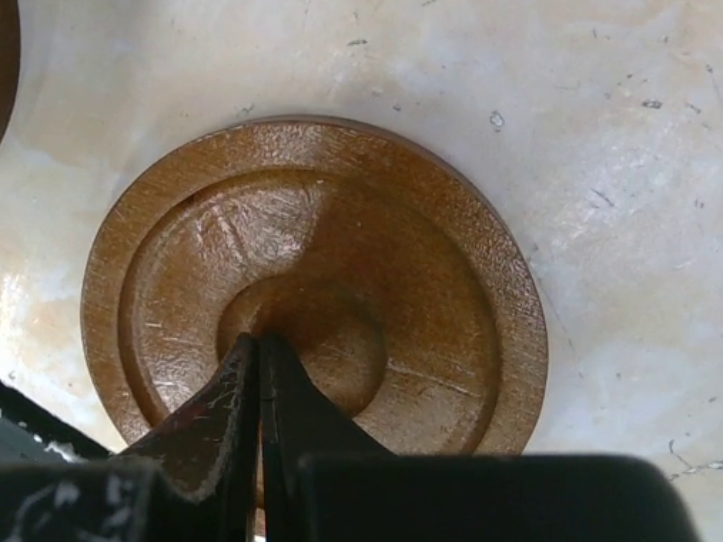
Depth to the surface at (x=588, y=163), please. Give it in inches.
It's 5.2 inches away.
Estimate depth: the surface at (x=498, y=164). Give it in inches.
The camera is 5.2 inches from the surface at (x=498, y=164).
Less than 7.8 inches between the lens and the surface at (x=304, y=407)? True or false?
true
